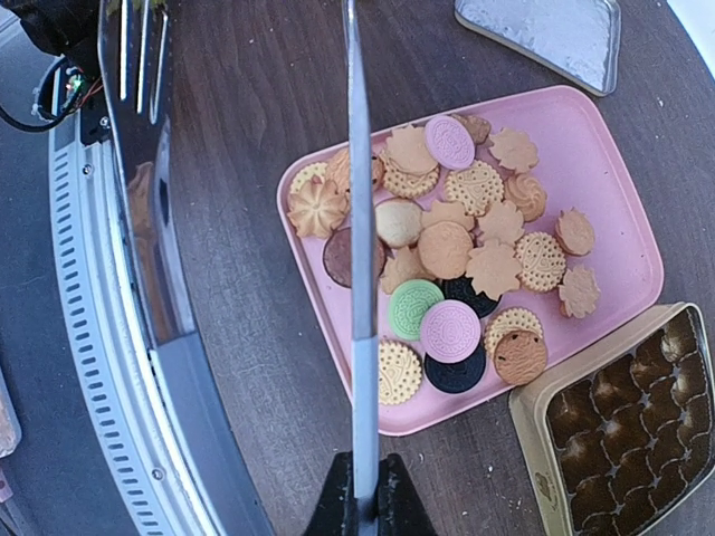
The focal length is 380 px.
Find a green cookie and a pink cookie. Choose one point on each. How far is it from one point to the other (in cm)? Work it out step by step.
Green cookie: pixel (413, 298), depth ~ 25.9 cm
Pink cookie: pixel (450, 329), depth ~ 25.6 cm
Difference across the image ~ 3.4 cm
Depth difference = 25.9 - 25.6 = 0.3 cm
Distance = sqrt(difference across the image**2 + depth difference**2) = sqrt(3.4**2 + 0.3**2) = 3.4 cm
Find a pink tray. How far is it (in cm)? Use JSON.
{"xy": [582, 172], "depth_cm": 29.6}
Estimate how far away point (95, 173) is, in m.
0.280
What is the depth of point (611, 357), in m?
0.224
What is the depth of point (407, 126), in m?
0.281
